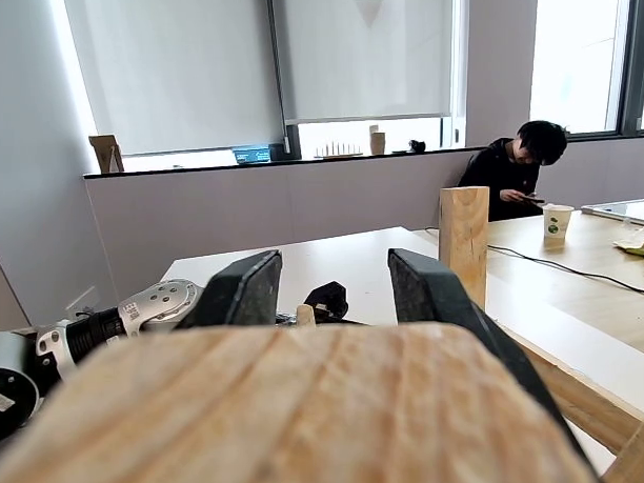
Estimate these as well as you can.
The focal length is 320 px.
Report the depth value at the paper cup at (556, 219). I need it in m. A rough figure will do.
0.89 metres.
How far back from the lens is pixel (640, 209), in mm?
1054 millimetres.
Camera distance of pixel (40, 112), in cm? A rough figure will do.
119 centimetres.
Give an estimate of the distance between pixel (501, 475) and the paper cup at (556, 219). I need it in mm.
1071 millimetres.
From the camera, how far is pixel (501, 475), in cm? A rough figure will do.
4 centimetres.
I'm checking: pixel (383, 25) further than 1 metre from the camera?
Yes.
